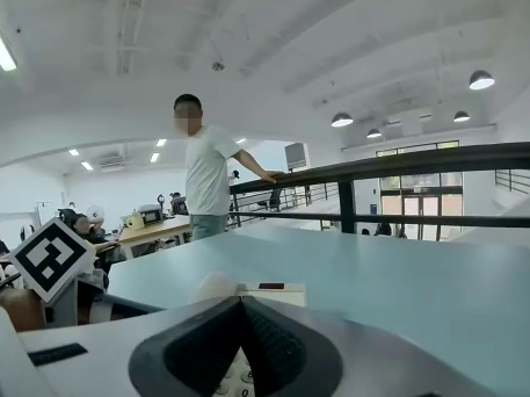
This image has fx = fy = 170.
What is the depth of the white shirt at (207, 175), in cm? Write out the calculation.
True size: about 63.1 cm
Edges: (200, 213), (217, 128)
Size in pixels = sqrt((217 - 200)^2 + (213 - 128)^2) = 87 px
Distance = focal length * true size / size in pixels = 170 * 63.1 / 87 = 123.3 cm
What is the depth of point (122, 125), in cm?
252.5
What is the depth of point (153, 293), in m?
0.413
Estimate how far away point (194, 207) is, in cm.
129.0
